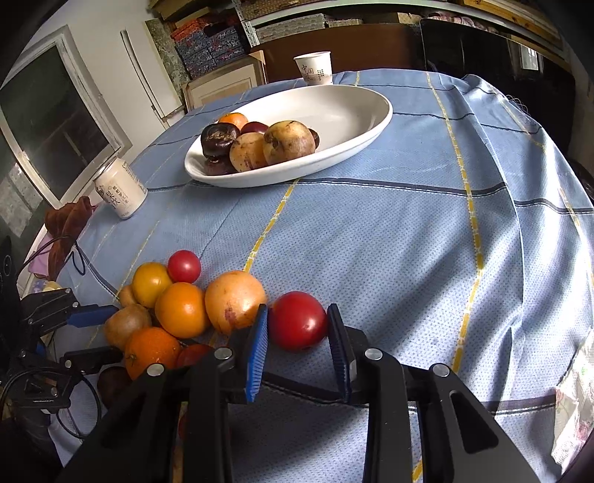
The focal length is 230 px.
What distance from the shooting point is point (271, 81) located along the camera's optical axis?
3.380ft

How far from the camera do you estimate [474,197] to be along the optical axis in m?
0.142

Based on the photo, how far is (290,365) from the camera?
0.118m

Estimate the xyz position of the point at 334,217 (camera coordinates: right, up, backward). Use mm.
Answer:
(27, 27, -169)

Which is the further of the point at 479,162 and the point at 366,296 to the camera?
the point at 479,162

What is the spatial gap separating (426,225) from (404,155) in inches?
3.64

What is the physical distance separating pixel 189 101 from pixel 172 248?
1585mm

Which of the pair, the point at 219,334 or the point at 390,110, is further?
the point at 390,110

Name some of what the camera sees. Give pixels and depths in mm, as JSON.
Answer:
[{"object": "glossy red tomato", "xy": [297, 326], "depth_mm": 108}, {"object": "white oval ceramic bowl", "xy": [356, 123], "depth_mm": 240}, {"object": "pale orange round fruit", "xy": [234, 302], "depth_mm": 119}]

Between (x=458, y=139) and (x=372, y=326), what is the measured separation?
0.230 m

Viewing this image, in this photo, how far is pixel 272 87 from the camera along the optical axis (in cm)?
46.8

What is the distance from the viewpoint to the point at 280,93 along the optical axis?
1.015 ft

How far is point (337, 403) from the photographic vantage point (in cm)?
9.6

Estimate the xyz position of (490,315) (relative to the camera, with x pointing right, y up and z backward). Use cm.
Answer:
(10.8, -3.5, -9.1)

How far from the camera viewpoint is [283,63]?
0.940 meters

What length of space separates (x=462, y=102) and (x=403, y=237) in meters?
0.304

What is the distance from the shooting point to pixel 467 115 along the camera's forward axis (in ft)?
0.657

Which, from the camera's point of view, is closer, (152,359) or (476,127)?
(152,359)
